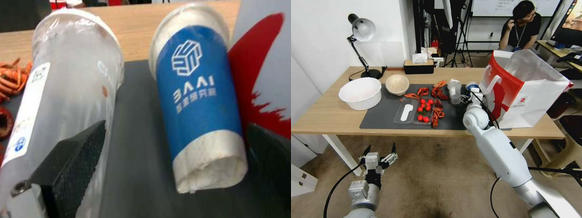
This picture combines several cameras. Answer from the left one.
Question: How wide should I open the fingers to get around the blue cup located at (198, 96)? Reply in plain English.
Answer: Around 65mm across.

